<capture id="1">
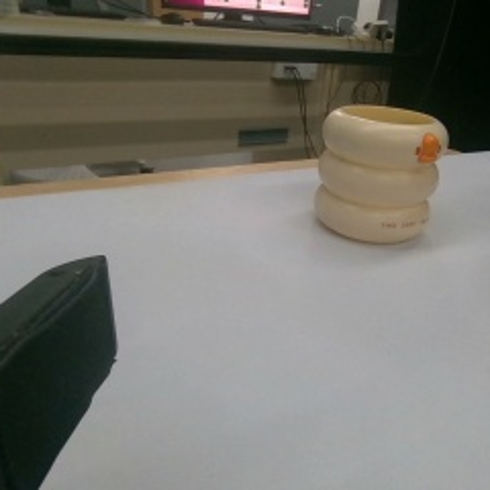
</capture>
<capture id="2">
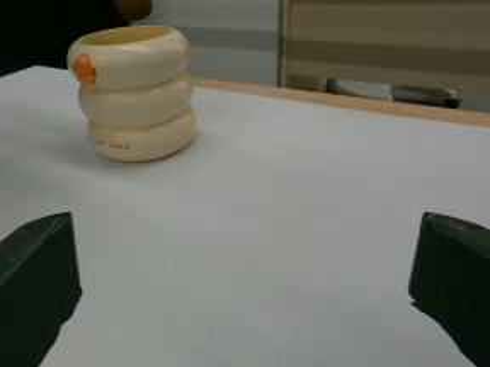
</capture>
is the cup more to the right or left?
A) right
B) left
B) left
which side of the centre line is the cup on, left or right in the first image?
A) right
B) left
A) right
